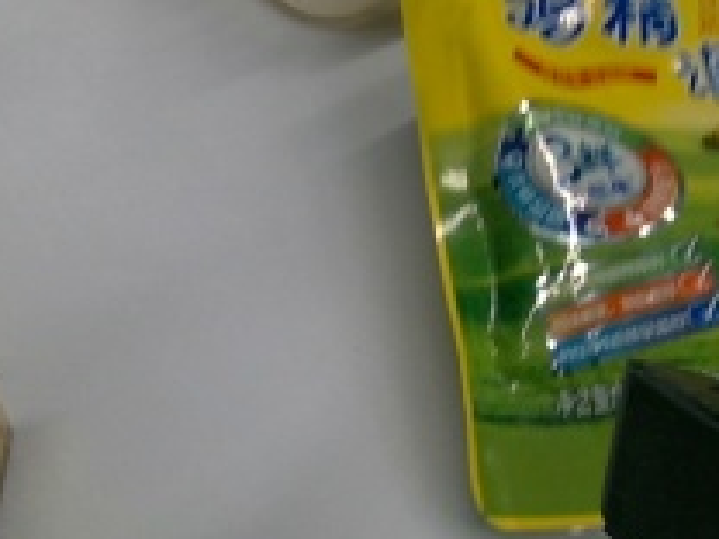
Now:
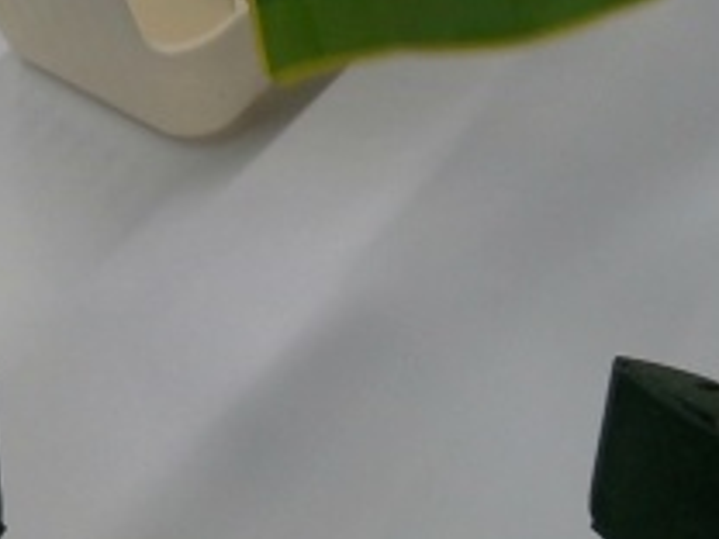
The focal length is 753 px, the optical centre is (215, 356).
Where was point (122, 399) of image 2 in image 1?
[195, 213]
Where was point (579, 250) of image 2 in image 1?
hidden
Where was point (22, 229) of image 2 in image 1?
[121, 52]
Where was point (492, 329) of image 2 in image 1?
hidden
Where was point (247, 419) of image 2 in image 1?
[328, 260]
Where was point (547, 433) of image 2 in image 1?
hidden
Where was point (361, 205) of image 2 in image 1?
hidden
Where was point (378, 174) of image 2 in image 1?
hidden
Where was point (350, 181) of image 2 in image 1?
hidden
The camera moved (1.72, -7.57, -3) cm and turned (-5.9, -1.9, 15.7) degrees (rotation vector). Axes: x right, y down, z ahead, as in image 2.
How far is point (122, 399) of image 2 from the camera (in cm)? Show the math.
Same point in image 1: (195, 213)
Lens distortion: small
With the camera's turn undone = (195, 213) rotated by (5.9, 1.9, -15.7) degrees = (170, 140)
Parallax in y = 140 - 399 = -259 px
Pixels from centre = 140 - 356 = -216 px
Depth = (focal length × move down - pixels from centre × move ahead) / parallax = (753 × (-7.57) - (-216) × (-3)) / (-259) = (-5700.21 - 648) / (-259) = -6348.21 / (-259) = 24.5 cm
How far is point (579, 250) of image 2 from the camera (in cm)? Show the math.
Same point in image 1: hidden, so can't triangulate
Estimated depth ≈ 24.2 cm
